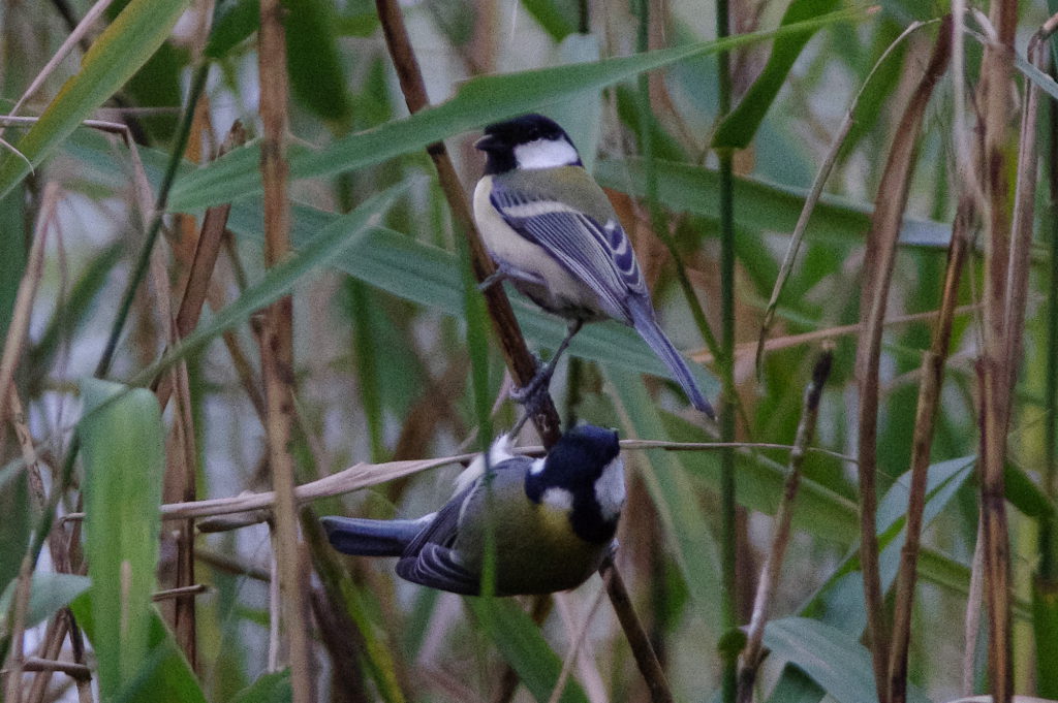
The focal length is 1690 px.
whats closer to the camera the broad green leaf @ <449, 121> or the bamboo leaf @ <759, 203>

The broad green leaf

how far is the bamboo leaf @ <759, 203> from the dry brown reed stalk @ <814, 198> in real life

Roughly 17.8 cm

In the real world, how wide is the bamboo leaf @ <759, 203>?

Roughly 2.2 cm

